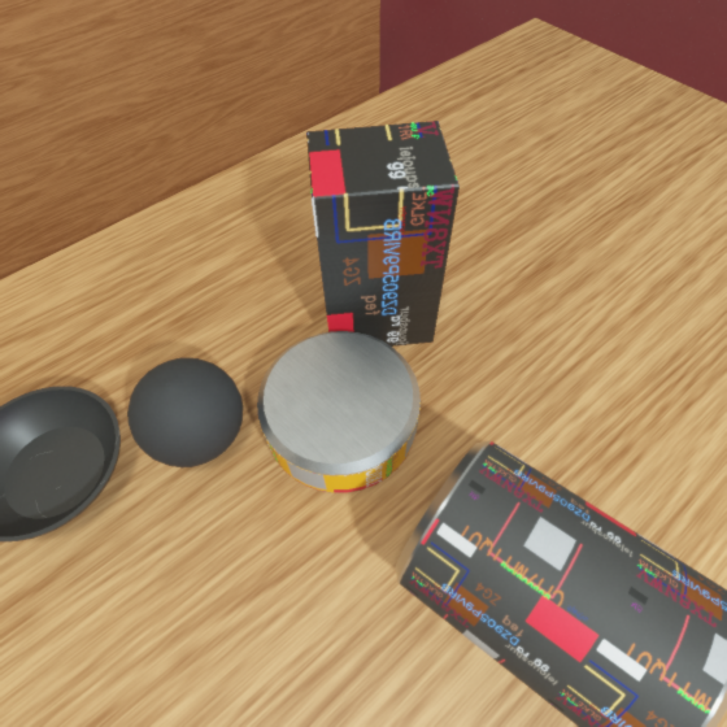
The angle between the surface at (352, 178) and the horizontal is 0°.
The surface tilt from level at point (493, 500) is 3°.
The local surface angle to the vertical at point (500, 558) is 69°.
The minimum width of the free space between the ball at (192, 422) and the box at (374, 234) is 6.2 cm.
